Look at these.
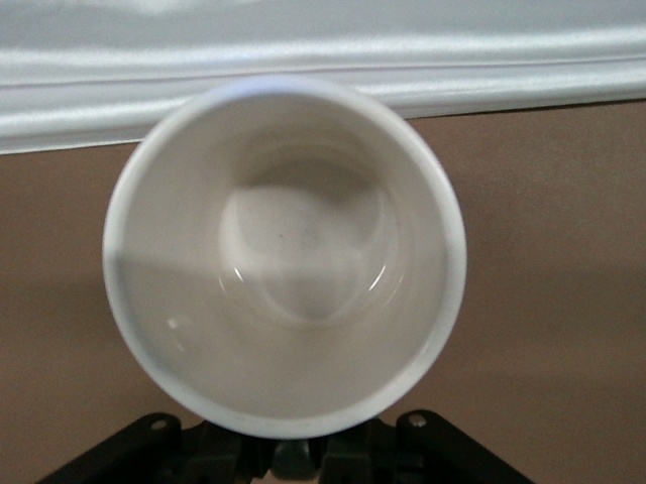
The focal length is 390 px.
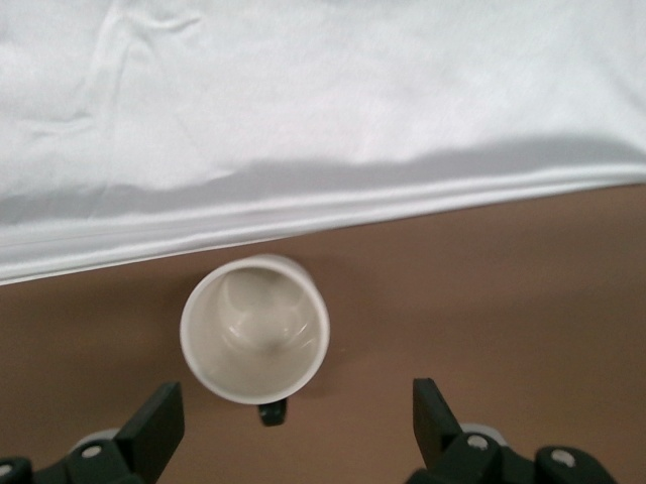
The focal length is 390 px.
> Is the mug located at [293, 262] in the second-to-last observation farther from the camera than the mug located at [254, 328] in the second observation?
no
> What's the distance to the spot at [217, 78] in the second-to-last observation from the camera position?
0.179 metres
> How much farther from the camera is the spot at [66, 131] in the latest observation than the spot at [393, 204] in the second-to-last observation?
0.141 metres
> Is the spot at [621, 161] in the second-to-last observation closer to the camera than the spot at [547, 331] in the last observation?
yes
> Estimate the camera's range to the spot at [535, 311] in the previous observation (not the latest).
0.180 metres
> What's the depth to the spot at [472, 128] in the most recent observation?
0.321 metres
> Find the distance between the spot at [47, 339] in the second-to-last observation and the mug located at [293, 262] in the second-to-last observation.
0.133 metres
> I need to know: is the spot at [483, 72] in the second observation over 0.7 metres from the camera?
no
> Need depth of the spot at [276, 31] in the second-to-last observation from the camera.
0.177 metres
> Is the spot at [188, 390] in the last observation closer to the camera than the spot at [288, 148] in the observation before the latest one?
no
